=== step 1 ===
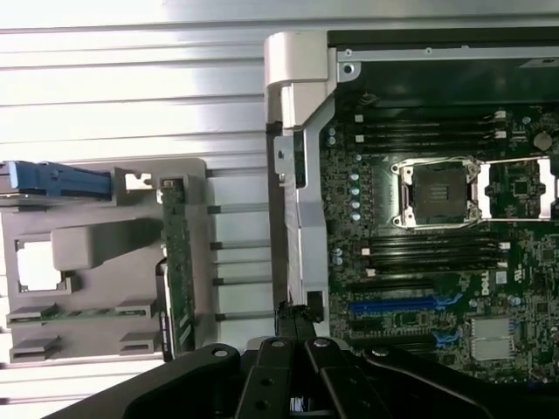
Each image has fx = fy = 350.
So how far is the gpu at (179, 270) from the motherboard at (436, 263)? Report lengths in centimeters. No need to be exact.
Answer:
26 centimeters
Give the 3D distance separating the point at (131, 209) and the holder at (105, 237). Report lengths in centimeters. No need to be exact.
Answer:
12 centimeters
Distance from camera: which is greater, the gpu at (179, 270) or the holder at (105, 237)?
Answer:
The gpu
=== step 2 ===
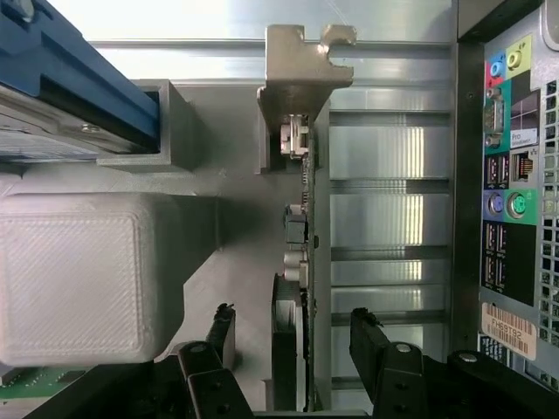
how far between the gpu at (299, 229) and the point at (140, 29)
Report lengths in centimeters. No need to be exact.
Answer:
16 centimeters
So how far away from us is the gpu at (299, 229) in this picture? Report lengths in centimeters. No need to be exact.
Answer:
13 centimeters
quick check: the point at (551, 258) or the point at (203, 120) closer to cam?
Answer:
The point at (551, 258)
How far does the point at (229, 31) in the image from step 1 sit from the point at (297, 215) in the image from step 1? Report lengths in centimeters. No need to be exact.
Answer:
26 centimeters
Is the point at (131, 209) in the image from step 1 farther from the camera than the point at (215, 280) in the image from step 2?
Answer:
Yes
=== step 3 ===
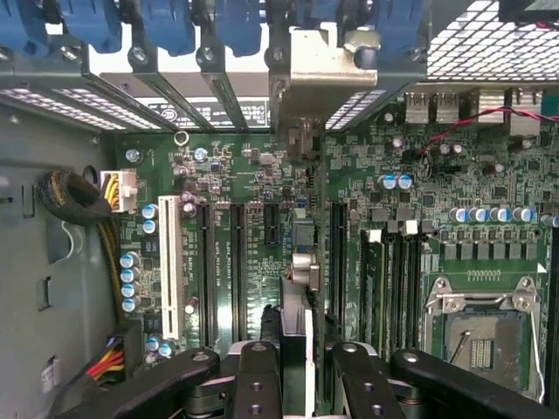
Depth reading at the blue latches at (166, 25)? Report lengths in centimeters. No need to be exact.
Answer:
9 centimeters
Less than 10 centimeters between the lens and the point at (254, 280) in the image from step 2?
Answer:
No
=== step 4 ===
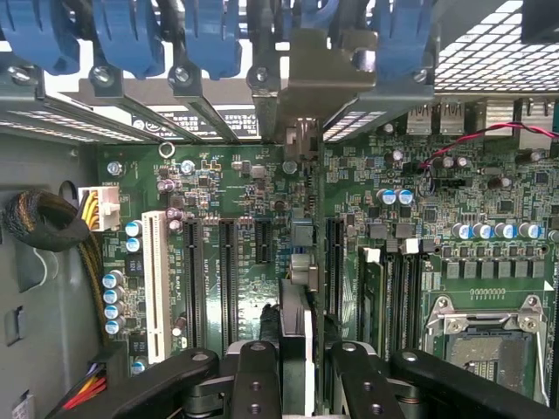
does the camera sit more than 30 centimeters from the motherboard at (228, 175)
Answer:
No
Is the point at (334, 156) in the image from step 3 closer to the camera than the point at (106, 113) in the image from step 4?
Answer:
No
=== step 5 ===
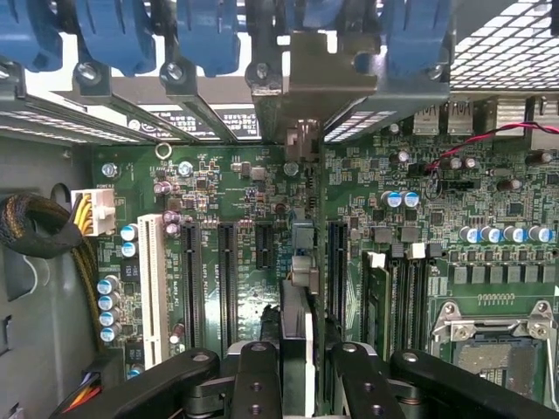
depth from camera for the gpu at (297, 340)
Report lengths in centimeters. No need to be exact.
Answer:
11 centimeters
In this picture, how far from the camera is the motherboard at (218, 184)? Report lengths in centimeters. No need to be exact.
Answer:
19 centimeters
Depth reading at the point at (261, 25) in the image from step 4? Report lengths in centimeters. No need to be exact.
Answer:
8 centimeters
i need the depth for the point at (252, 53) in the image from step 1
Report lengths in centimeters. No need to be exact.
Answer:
37 centimeters
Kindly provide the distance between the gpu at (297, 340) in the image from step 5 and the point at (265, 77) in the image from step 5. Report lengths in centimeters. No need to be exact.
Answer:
8 centimeters
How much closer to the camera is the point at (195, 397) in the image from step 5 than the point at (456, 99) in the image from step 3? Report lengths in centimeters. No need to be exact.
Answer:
10 centimeters
